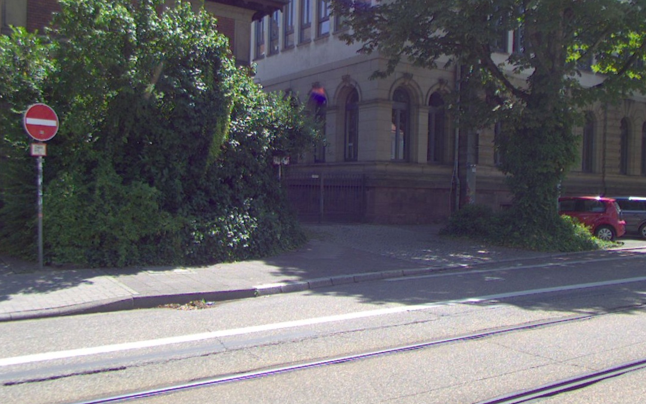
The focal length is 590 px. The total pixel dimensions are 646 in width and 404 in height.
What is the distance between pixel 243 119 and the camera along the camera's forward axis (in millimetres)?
12903

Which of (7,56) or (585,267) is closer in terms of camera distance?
(585,267)

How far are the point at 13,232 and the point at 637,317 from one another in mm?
10981

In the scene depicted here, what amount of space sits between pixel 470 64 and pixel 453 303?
14.4m

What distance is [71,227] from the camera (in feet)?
34.2

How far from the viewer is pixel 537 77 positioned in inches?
693

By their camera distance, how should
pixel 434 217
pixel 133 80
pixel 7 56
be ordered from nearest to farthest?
1. pixel 133 80
2. pixel 7 56
3. pixel 434 217

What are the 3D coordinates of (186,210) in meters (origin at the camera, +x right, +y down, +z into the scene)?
(-2.70, 0.16, 11.41)

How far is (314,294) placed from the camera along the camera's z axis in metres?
8.05

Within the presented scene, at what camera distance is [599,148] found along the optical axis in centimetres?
3109

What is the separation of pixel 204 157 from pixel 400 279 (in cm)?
490

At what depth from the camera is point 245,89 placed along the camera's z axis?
1375cm

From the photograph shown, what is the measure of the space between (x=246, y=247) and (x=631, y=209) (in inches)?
645

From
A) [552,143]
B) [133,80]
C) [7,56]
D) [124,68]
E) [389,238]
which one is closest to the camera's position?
[124,68]

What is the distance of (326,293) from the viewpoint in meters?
8.07

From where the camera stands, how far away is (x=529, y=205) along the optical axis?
17.9 m

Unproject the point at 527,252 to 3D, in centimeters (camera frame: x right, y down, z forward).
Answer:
(488, 117, 1450)

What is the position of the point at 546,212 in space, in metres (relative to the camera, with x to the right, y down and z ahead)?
(6.70, 0.30, 18.23)

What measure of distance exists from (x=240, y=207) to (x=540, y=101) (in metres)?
9.78

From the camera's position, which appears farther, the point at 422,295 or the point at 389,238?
the point at 389,238

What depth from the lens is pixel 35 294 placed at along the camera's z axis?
7.64m

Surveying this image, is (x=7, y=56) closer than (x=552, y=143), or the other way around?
(x=7, y=56)

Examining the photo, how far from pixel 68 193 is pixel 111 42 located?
277 cm
